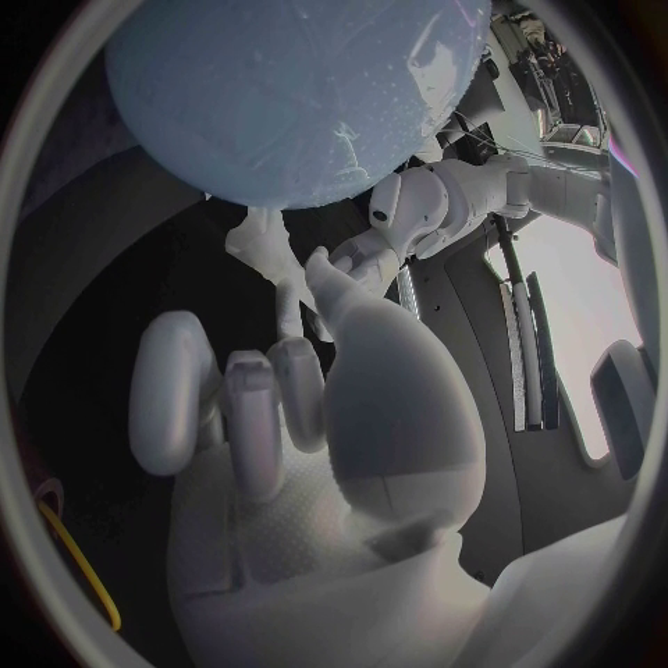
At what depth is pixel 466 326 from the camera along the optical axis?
4.800 ft

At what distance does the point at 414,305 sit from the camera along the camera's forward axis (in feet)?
7.209

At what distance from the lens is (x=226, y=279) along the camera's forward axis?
62.8 cm

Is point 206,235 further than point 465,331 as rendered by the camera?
No

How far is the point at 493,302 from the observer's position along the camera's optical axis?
4.271 feet

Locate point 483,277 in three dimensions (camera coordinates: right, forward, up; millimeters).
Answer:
(1572, 1477, 460)

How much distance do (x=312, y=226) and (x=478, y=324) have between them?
5.147 feet

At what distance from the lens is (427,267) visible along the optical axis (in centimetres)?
228.5

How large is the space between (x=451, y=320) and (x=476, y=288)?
1.254ft

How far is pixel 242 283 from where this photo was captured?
2.240ft

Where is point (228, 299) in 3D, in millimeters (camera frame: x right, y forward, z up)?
(-361, 614, 99)

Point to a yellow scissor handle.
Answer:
(82, 561)

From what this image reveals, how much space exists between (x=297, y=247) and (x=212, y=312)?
0.628 metres

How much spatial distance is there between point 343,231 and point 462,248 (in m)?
1.534

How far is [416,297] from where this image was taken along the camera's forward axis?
2.239 metres

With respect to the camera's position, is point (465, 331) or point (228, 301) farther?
point (465, 331)

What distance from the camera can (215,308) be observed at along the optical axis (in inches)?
22.17
